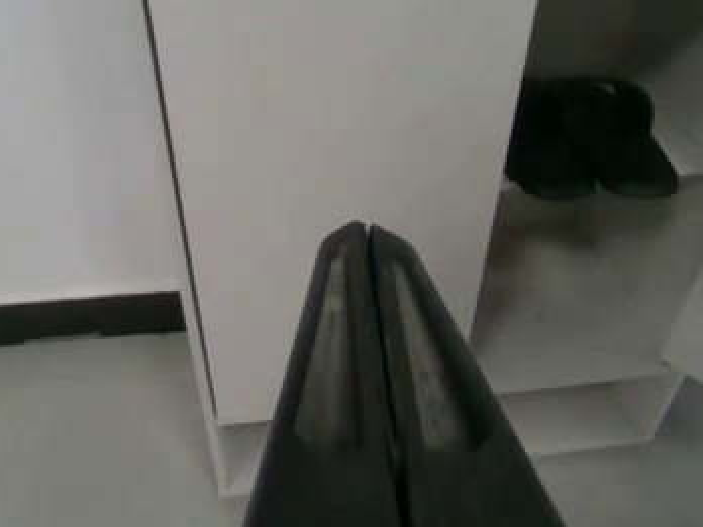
Prompt: Estimate the camera's range to the spot at pixel (673, 23). (in centimeters)
Response: 64.6 centimetres

Prompt: Is it the spot at pixel (322, 67) or the spot at pixel (9, 412) that's farther from the camera?
Response: the spot at pixel (9, 412)

Prompt: What's the camera's distance to the spot at pixel (45, 265) in centimeters?
Response: 77.4 centimetres

